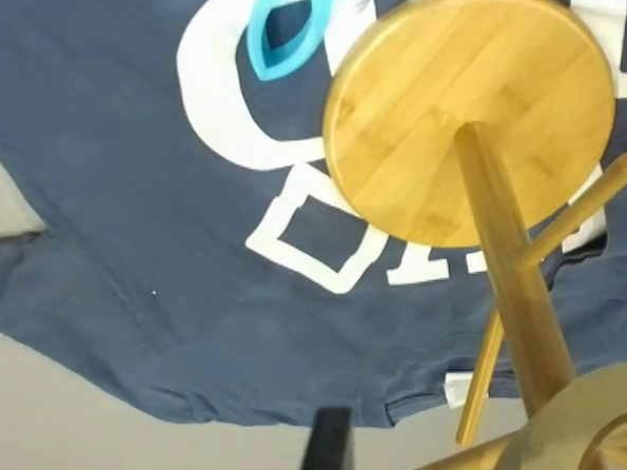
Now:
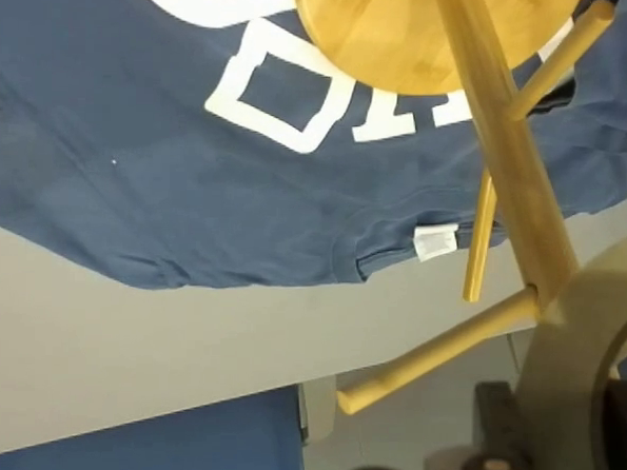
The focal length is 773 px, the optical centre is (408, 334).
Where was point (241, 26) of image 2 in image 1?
[286, 170]
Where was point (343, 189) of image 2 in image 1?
[375, 331]
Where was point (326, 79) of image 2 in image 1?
[363, 223]
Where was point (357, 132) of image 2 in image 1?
[392, 275]
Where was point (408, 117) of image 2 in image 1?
[442, 263]
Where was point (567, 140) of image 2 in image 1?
[600, 292]
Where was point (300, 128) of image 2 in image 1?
[336, 268]
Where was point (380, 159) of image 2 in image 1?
[413, 303]
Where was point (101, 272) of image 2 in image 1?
[130, 403]
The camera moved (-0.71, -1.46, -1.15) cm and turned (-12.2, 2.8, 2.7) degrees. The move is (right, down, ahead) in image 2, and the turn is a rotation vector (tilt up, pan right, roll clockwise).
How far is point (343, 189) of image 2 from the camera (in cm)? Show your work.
Match in image 1: (375, 331)
Lens distortion: small
Without the rotation = (375, 331) rotated by (12.2, -2.8, -2.7) degrees = (332, 166)
Disparity in y = 166 − 189 = -23 px
Pixels from centre = 166 − 334 = -168 px
Depth = (focal length × move down − pixels from centre × move ahead) / disparity = (773 × (-1.46) − (-168) × (-1.15)) / (-23) = (-1128.58 − 193.2) / (-23) = -1321.78 / (-23) = 57.5 cm
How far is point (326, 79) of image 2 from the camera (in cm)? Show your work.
Match in image 1: (363, 223)
Lens distortion: small
Without the rotation = (363, 223) rotated by (12.2, -2.8, -2.7) degrees = (312, 49)
Disparity in y = 49 − 79 = -30 px
Pixels from centre = 49 − 334 = -285 px
Depth = (focal length × move down − pixels from centre × move ahead) / disparity = (773 × (-1.46) − (-285) × (-1.15)) / (-30) = (-1128.58 − 327.75) / (-30) = -1456.33 / (-30) = 48.5 cm
